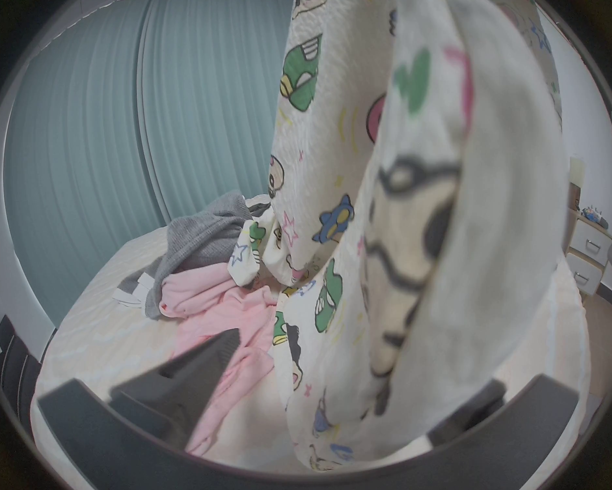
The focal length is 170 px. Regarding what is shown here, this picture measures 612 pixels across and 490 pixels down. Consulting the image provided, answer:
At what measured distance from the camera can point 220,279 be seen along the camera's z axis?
0.585 feet

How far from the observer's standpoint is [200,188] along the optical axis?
43.81 inches

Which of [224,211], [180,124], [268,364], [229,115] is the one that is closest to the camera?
[268,364]

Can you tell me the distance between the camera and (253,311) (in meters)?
0.163

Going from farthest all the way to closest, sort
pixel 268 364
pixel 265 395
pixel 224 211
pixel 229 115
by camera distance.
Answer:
pixel 229 115, pixel 224 211, pixel 268 364, pixel 265 395

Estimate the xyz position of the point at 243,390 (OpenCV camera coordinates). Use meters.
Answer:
(-0.051, 0.117, 0.104)

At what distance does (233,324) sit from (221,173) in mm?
1332

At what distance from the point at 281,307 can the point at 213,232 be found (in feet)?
0.404

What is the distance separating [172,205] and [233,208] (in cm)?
118.0

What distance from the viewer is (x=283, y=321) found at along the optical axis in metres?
0.146

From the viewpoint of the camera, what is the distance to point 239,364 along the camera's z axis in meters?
0.118

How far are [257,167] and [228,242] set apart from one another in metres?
1.325

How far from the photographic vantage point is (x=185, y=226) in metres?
0.181

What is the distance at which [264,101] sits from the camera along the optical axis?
1.125 m

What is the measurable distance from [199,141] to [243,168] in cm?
40.2

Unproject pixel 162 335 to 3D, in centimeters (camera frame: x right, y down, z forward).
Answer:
(-18.3, 11.5, 15.7)

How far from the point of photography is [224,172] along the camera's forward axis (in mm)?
1176

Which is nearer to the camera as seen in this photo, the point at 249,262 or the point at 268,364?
the point at 268,364

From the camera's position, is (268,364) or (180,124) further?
(180,124)

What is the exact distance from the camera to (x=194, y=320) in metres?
0.155

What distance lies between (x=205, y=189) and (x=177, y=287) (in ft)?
4.123

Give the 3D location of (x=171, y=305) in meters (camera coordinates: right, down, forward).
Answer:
(-0.149, 0.066, 0.149)

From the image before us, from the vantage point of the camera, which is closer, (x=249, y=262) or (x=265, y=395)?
(x=265, y=395)
